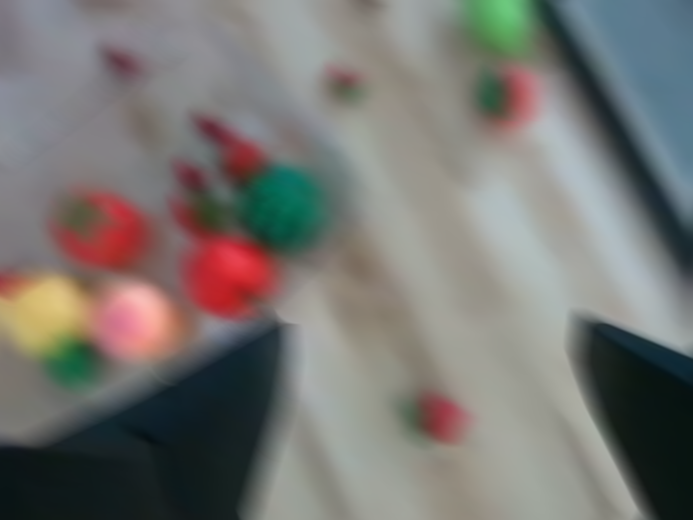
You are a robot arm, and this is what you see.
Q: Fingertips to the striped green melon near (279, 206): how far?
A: 22.5 cm
